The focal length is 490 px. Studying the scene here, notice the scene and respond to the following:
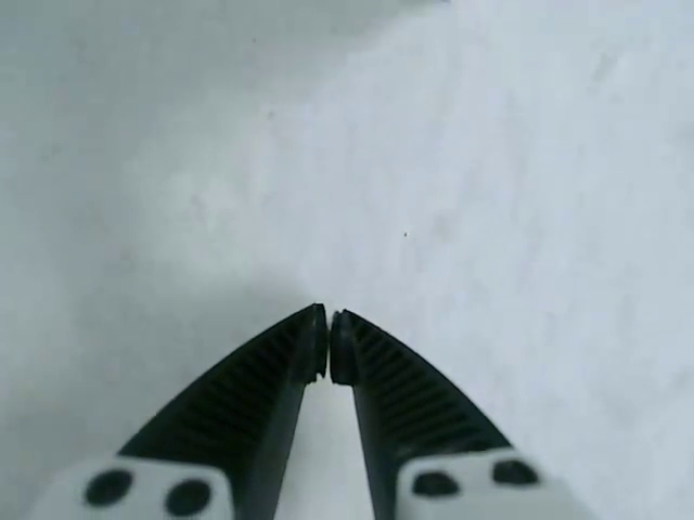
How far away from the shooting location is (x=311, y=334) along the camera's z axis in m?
0.123

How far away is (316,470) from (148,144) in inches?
5.03

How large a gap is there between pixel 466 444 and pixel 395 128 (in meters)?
0.128

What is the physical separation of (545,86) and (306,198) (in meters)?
0.102

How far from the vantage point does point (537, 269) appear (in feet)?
0.554

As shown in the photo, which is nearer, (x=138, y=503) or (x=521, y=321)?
(x=138, y=503)

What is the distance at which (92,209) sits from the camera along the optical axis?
0.571 ft

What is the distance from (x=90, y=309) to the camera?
165 mm

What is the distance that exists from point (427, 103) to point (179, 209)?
0.328 feet

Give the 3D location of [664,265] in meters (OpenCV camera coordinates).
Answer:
(0.110, 0.004, 0.169)

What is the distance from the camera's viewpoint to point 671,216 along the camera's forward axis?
174 mm

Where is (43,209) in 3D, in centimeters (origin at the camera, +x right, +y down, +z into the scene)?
(-10.5, -1.5, 17.5)

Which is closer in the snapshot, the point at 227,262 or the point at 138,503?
the point at 138,503

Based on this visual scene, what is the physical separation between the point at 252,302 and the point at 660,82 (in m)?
0.176

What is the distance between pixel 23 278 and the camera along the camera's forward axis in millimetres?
168

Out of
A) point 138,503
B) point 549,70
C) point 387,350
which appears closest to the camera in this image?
point 138,503

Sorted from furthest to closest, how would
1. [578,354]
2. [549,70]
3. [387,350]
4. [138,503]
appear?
[549,70] → [578,354] → [387,350] → [138,503]

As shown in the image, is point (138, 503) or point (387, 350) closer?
point (138, 503)

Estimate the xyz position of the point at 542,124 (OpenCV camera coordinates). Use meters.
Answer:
(0.075, -0.048, 0.185)

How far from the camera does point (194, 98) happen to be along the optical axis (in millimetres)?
188

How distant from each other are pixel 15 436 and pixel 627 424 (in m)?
0.191

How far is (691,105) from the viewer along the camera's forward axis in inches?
7.38

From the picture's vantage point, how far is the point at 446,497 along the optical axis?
73mm
